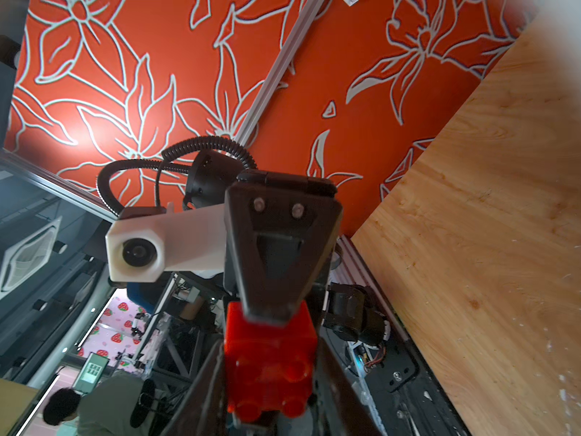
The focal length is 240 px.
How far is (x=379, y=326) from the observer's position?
1.622 ft

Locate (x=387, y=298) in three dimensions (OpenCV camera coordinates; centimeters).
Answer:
(20.7, 16.0, 54.9)

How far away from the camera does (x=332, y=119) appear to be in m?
0.660

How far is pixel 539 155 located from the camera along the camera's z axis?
43.7cm

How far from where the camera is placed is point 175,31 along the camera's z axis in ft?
1.746

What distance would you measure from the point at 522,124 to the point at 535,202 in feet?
0.538

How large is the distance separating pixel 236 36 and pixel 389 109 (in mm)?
427

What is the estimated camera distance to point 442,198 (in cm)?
55.4

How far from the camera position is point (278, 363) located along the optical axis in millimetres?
84

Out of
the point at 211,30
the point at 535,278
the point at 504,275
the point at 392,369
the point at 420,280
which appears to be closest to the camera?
the point at 535,278

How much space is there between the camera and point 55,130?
564 millimetres

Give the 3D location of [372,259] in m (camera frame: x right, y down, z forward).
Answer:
(0.205, 0.097, 0.641)

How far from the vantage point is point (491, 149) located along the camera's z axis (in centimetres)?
51.2

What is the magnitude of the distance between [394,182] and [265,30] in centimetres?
51.8

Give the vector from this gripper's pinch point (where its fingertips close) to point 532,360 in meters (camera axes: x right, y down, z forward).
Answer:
(0.306, 0.116, 0.238)

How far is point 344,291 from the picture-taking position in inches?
18.27

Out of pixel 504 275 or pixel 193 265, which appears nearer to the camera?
pixel 193 265

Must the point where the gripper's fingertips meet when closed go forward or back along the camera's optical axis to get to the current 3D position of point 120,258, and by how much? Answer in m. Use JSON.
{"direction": "forward", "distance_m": 0.041}

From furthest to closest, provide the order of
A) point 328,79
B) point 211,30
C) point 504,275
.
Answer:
point 328,79
point 211,30
point 504,275

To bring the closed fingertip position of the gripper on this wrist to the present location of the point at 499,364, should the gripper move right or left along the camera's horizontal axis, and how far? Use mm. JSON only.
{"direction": "right", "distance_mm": 285}

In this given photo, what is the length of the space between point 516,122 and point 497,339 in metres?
0.378

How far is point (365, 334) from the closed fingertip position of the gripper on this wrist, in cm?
44.5

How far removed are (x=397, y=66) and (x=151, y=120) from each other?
0.640m

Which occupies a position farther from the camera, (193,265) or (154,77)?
(154,77)

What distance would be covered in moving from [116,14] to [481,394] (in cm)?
91.9

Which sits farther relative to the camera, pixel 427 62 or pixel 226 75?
pixel 427 62

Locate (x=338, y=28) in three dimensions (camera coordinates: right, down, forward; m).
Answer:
(0.112, -0.418, 0.579)
